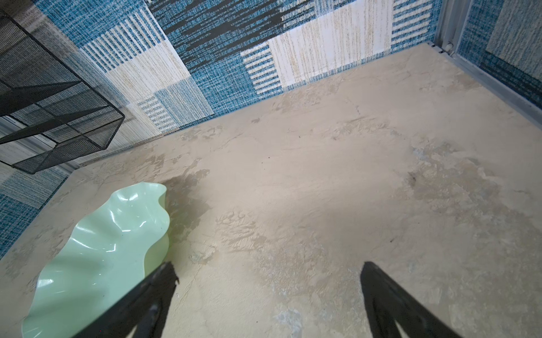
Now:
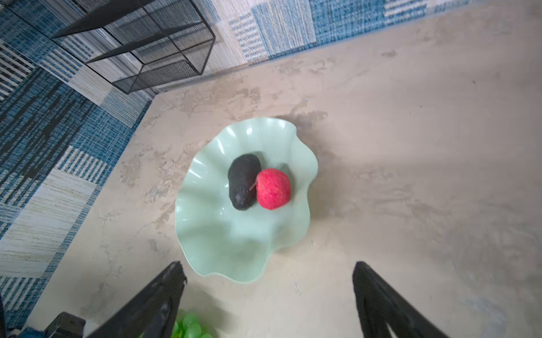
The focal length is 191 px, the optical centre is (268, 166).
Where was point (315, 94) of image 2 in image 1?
[204, 155]
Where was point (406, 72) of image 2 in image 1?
[264, 132]
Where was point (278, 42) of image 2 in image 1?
[184, 116]
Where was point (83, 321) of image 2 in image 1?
out of view
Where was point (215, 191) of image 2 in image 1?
[99, 258]
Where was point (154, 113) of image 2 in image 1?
[66, 189]
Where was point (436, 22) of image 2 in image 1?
[283, 97]
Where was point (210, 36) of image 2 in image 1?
[120, 116]
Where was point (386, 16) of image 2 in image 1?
[258, 94]
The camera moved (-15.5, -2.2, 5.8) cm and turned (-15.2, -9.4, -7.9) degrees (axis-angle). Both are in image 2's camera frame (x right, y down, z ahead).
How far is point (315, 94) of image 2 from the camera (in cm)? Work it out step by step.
Same point in image 1: (204, 155)
Lens distortion: small
Without the rotation = (204, 155) rotated by (15.2, 9.4, 7.9) degrees = (240, 97)
Shift in x = 240 − 315 = -75 px
Pixels from centre = 240 − 268 = -28 px
Depth = (focal length × move right − pixels from centre × move ahead) ÷ shift = (191 × (-15.5) − (-28) × 5.8) ÷ (-75) = (-2960.5 − (-162.4)) ÷ (-75) = -2798.1 ÷ (-75) = 37.3 cm
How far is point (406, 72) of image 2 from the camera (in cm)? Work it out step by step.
Same point in image 1: (264, 132)
Lens distortion: small
Without the rotation = (264, 132) rotated by (15.2, 9.4, 7.9) degrees = (306, 77)
Shift in x = 306 − 406 = -100 px
Pixels from centre = 306 − 268 = 38 px
Depth = (focal length × move right − pixels from centre × move ahead) ÷ shift = (191 × (-15.5) − 38 × 5.8) ÷ (-100) = (-2960.5 − 220.4) ÷ (-100) = -3180.9 ÷ (-100) = 31.8 cm
